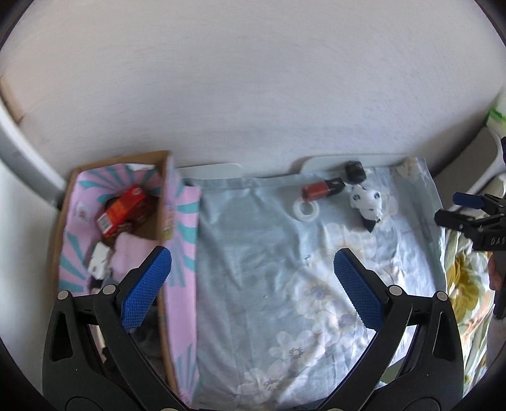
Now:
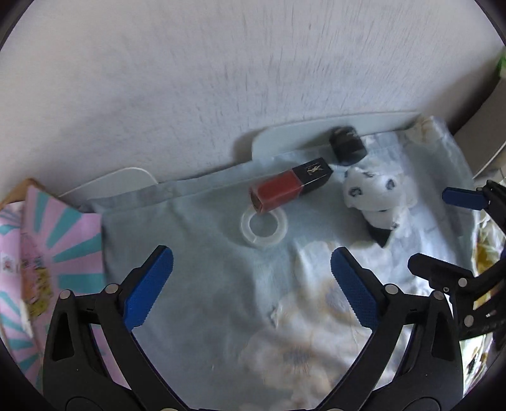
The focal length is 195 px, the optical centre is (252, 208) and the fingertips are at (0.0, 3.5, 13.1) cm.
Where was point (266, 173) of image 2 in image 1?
[308, 181]
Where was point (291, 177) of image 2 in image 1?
[323, 185]
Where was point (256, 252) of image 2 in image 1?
[301, 223]
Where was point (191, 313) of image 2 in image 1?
[259, 256]
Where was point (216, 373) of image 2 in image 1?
[267, 301]
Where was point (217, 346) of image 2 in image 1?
[272, 279]
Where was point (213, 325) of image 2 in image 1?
[272, 264]
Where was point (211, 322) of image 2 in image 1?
[271, 262]
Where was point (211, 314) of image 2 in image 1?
[272, 257]
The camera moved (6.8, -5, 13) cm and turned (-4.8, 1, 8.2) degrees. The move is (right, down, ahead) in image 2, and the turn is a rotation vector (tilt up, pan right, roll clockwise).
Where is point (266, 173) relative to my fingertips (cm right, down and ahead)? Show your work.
Match in image 1: (308, 181)
Lens distortion: too large to triangulate
Depth by eye ~ 19.2 cm
Right of the camera = (x - centre x) * depth / focal length = (266 - 252) * 19.2 / 195 = 1.4 cm
Down from the camera = (y - centre y) * depth / focal length = (173 - 208) * 19.2 / 195 = -3.4 cm
From the fingertips = (right, down, depth) - fingertips = (1.4, -3.4, 19.2) - (0.0, 3.5, 13.1) = (1.4, -6.9, 6.1) cm
Between the fingers? no
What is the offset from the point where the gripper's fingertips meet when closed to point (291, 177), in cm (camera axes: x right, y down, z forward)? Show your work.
Match in image 1: (323, 185)
Lens distortion: too large to triangulate
Depth by eye ~ 17.2 cm
Right of the camera ~ 3.6 cm
Down from the camera ~ -2.8 cm
From the fingertips = (right, down, depth) - fingertips = (3.6, -2.8, 17.2) - (0.0, 3.5, 13.1) = (3.6, -6.3, 4.1) cm
Between the fingers? no
